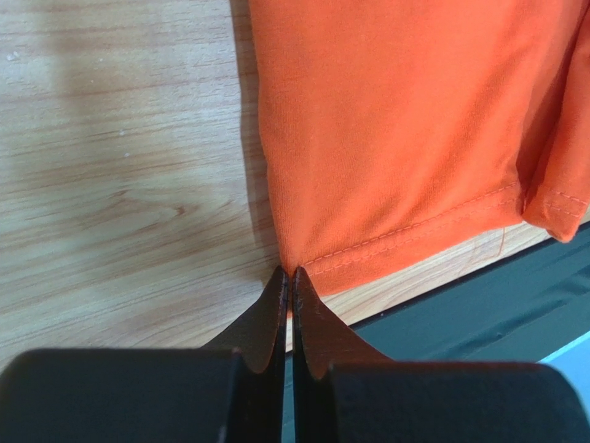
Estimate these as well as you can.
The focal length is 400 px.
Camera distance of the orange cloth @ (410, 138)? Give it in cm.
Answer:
14.9 cm.
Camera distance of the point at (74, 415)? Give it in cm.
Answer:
3.0 cm.
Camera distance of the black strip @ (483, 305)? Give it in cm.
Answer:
23.0 cm.
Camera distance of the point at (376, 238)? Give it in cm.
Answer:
16.4 cm.
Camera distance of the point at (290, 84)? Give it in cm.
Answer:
11.8 cm.
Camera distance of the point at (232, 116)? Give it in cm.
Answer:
11.7 cm.
